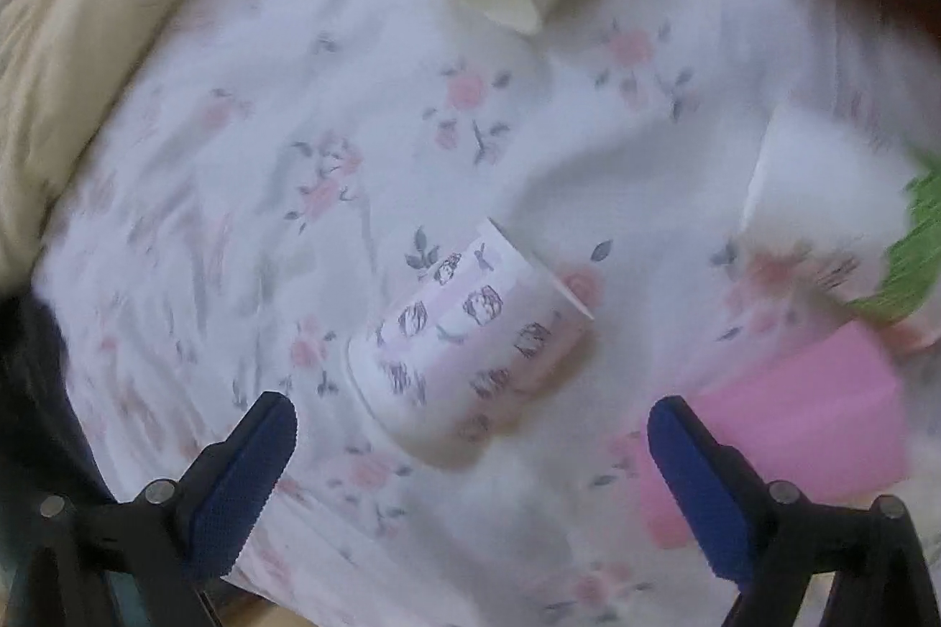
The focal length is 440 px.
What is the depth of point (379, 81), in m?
0.20
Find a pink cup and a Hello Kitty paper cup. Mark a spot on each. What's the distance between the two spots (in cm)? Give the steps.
Pink cup: at (821, 421), depth ~ 9.8 cm
Hello Kitty paper cup: at (446, 369), depth ~ 13.3 cm
Gap in the image plane ~ 11.5 cm
Depth gap = 13.3 - 9.8 = 3.5 cm
Total distance = sqrt(gap in the image plane**2 + depth gap**2) = sqrt(11.5**2 + 3.5**2) = 12.0 cm
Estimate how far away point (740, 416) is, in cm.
12.0
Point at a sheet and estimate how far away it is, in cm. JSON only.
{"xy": [322, 126], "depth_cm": 21.2}
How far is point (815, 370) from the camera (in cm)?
11.0
